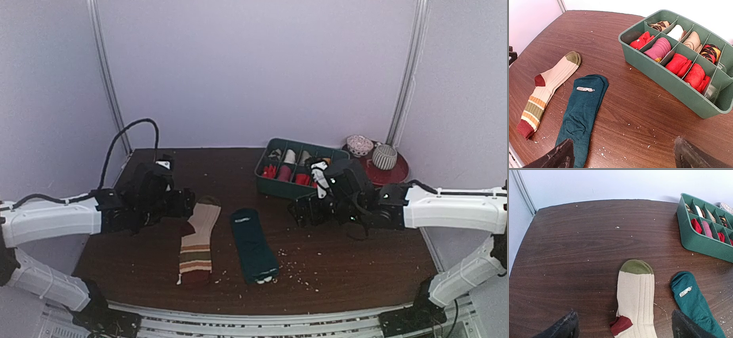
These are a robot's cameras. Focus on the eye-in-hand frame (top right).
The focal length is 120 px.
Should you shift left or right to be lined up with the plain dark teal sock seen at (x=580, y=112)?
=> Left.
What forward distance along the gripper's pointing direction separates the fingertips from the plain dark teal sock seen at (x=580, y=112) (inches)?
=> 6.1 inches.
